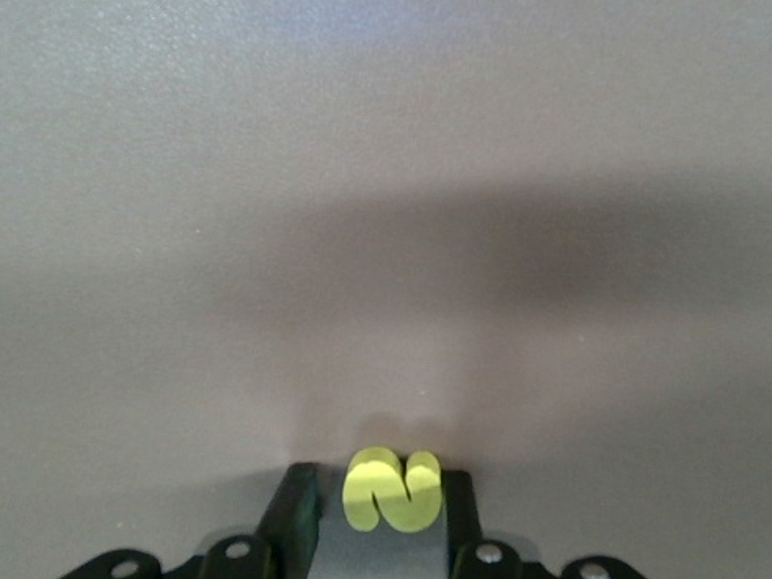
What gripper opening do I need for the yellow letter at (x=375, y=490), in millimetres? 24 millimetres
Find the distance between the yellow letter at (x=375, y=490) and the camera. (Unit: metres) 0.148 metres
